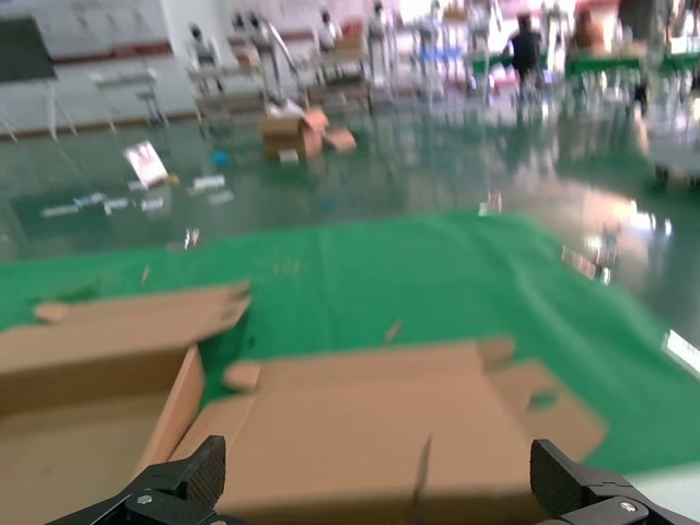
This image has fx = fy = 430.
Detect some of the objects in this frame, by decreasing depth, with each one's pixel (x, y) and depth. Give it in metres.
cardboard box: [354, 44]; 6.238 m
green table: [478, 65]; 6.194 m
cardboard box: [247, 56]; 5.933 m
black display board: [24, 56]; 5.744 m
cardboard box: [302, 135]; 4.020 m
green table: [671, 62]; 3.874 m
green table: [452, 275]; 0.624 m
open brown cardboard box: [98, 395]; 0.448 m
cardboard box: [442, 434]; 0.330 m

